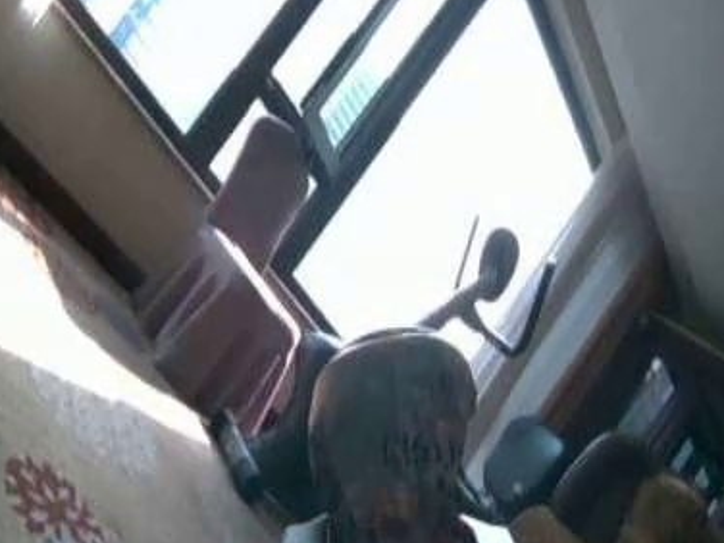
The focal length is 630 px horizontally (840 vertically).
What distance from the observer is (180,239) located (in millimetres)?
2617

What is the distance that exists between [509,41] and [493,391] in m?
1.46

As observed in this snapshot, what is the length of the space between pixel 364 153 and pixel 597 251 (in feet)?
5.27

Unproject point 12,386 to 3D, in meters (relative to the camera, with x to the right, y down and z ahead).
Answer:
(-0.704, 0.173, 1.244)

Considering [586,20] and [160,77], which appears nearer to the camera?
[160,77]

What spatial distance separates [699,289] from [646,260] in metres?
0.34

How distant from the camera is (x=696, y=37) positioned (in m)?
2.61

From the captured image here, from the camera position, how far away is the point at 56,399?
4.538ft

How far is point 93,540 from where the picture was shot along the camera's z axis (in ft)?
3.61

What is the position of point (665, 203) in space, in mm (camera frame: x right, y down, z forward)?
(1730, -289, 3594)

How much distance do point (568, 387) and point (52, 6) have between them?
310.0cm

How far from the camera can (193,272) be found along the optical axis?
237.5cm

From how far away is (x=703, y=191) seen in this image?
3.19 m

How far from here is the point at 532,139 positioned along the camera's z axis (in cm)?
367.3

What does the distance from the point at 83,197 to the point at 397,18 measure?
5.002ft

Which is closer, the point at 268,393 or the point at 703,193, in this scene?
the point at 268,393

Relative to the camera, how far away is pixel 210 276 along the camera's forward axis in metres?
2.32

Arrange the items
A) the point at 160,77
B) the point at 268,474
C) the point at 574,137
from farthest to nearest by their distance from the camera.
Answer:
1. the point at 574,137
2. the point at 160,77
3. the point at 268,474

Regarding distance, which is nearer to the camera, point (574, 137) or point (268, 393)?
point (268, 393)

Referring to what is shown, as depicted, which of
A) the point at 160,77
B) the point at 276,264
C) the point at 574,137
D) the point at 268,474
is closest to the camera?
the point at 268,474

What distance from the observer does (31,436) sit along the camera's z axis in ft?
3.85

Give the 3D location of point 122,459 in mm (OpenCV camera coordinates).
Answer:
(-565, 332, 1448)

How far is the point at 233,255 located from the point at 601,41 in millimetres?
2058
